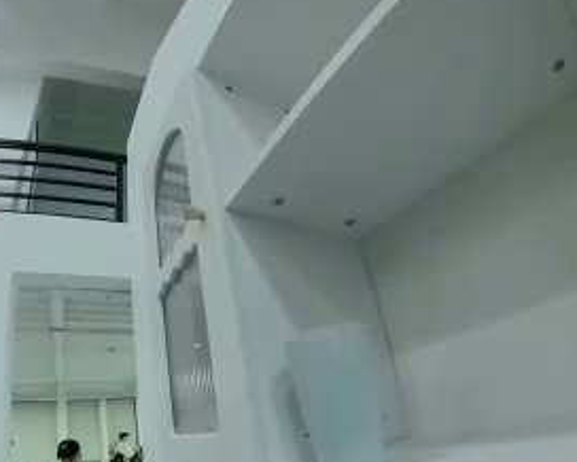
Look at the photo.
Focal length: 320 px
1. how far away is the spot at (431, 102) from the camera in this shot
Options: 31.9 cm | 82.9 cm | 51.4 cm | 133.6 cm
31.9 cm
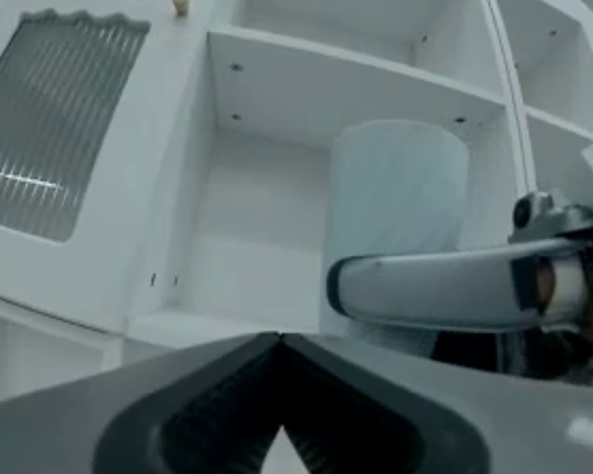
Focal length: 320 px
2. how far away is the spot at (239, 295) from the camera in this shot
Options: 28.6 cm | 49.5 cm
49.5 cm
